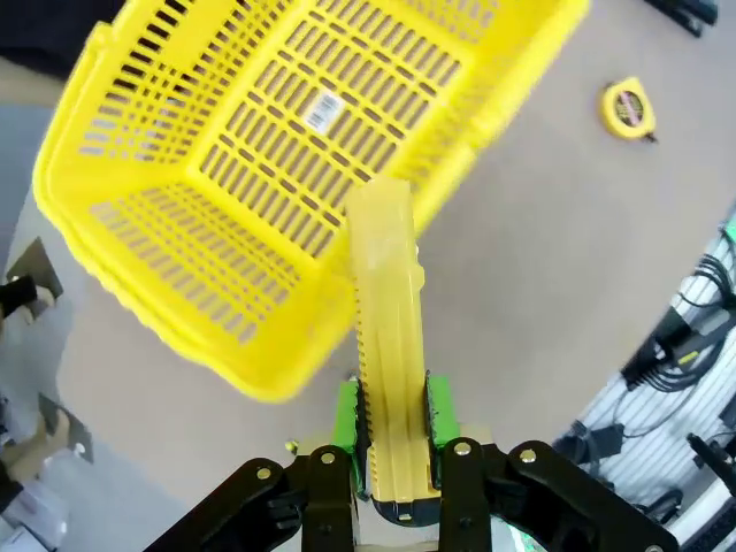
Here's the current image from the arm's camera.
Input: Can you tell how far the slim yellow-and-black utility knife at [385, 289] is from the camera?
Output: 0.130 m
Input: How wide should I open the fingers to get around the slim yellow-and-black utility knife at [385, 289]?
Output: 0.021 m
